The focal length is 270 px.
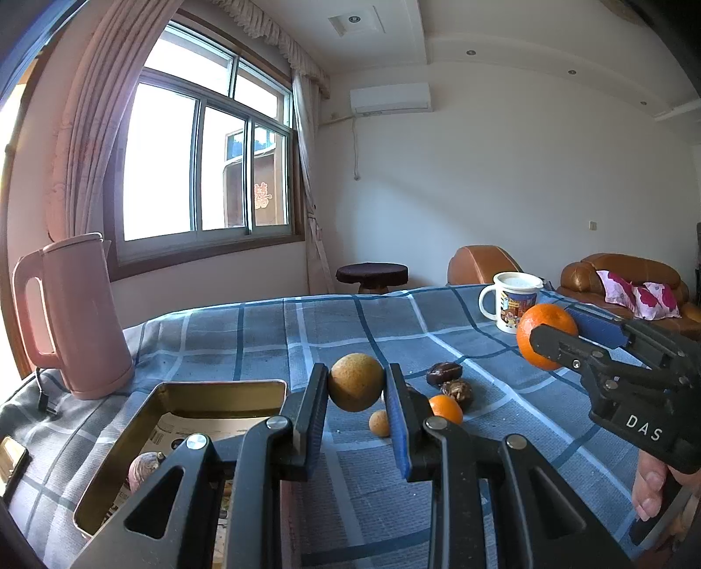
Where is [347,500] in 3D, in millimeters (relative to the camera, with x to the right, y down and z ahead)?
(-4, 145, 157)

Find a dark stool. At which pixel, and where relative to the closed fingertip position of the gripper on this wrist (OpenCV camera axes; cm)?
(371,275), offset (15.3, -24.7, 204.9)

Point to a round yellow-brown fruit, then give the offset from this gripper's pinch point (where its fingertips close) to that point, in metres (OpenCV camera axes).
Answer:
[355,381], offset (0.001, -0.002, -0.024)

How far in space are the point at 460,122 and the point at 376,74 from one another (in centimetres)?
104.8

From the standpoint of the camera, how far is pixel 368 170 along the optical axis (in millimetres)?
2461

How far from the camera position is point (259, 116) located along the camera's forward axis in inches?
64.49

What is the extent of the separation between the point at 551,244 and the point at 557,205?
0.42 meters

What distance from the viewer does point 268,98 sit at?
1.89 m

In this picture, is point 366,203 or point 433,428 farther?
point 366,203

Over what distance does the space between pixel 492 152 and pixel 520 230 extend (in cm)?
81.2

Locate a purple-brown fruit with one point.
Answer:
(145, 466)

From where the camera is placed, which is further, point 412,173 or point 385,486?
point 412,173

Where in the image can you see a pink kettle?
[72,314]

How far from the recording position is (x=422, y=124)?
2.17m

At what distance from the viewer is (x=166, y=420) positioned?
0.22 m

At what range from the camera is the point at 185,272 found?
1205mm

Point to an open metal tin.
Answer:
(175, 407)

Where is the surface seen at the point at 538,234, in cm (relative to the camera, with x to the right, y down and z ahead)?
(183.4, -66.6, 214.0)

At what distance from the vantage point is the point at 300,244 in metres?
2.44

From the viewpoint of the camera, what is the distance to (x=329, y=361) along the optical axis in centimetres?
36.5

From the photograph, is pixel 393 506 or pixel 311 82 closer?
pixel 393 506

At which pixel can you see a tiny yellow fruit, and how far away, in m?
(379,423), 0.224 m

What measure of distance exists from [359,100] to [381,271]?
1753mm
